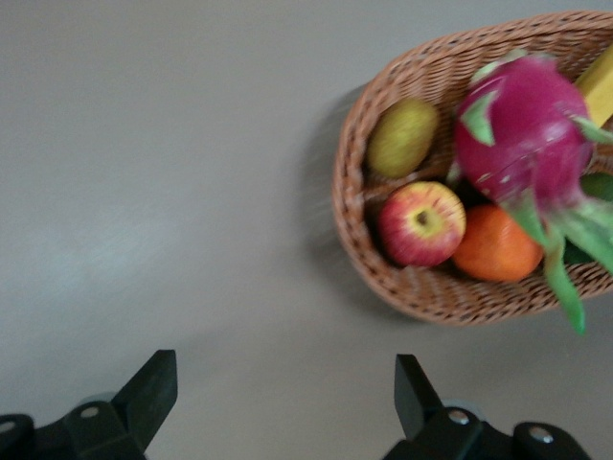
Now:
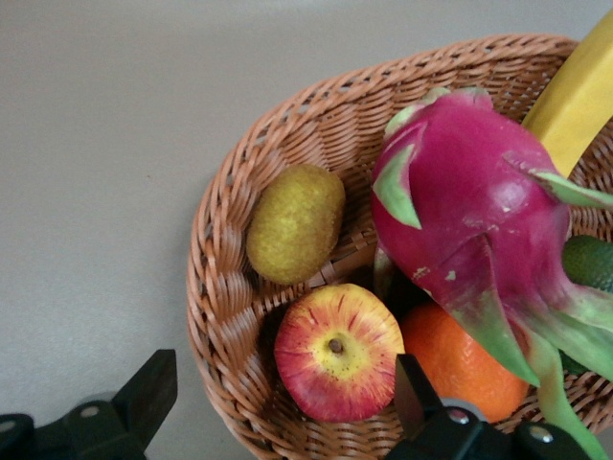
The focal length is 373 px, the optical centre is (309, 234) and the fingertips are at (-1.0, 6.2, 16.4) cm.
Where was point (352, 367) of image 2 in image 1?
[431, 231]
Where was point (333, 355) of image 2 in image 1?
[420, 223]
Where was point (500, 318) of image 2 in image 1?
[532, 206]
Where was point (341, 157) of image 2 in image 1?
[433, 95]
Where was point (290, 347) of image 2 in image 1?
[393, 215]
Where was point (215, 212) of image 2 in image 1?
[358, 123]
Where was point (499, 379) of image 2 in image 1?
[523, 250]
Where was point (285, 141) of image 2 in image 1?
[405, 79]
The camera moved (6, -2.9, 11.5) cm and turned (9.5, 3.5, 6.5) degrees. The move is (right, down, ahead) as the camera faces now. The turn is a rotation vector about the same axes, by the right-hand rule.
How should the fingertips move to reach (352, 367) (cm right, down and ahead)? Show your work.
In image 1: (431, 231)
Lens distortion: small
Corrected for the turn = (431, 231) rotated by (-9.5, -3.5, -6.5) degrees = (410, 280)
Disparity in y = 280 − 367 = -87 px
Pixels from centre = 280 − 234 = 46 px
Depth = (focal length × move down − pixels from centre × move ahead) ÷ disparity = (373 × (-2.9) − 46 × 11.5) ÷ (-87) = (-1081.7 − 529) ÷ (-87) = -1610.7 ÷ (-87) = 18.5 cm
Right of the camera = (x − centre x) × depth ÷ focal length = (352 − 309) × 18.5 ÷ 373 = 2.1 cm
Down from the camera = (y − centre y) × depth ÷ focal length = (367 − 234) × 18.5 ÷ 373 = 6.6 cm
Offset = (right, down, depth) − fingertips = (2.1, 6.6, 18.5) − (-1.0, 6.2, 16.4) = (3.1, 0.4, 2.1) cm
Is that point where the fingertips would close? no
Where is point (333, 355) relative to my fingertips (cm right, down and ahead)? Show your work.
In image 1: (420, 223)
Lens distortion: small
Corrected for the turn = (420, 223) rotated by (-9.5, -3.5, -6.5) degrees = (398, 274)
Disparity in y = 274 − 355 = -81 px
Pixels from centre = 274 − 234 = 40 px
Depth = (focal length × move down − pixels from centre × move ahead) ÷ disparity = (373 × (-2.9) − 40 × 11.5) ÷ (-81) = (-1081.7 − 460) ÷ (-81) = -1541.7 ÷ (-81) = 19.0 cm
Right of the camera = (x − centre x) × depth ÷ focal length = (333 − 309) × 19.0 ÷ 373 = 1.2 cm
Down from the camera = (y − centre y) × depth ÷ focal length = (355 − 234) × 19.0 ÷ 373 = 6.2 cm
Offset = (right, down, depth) − fingertips = (1.2, 6.2, 19.0) − (-1.0, 6.2, 16.4) = (2.2, 0.0, 2.6) cm
Is that point where the fingertips would close? no
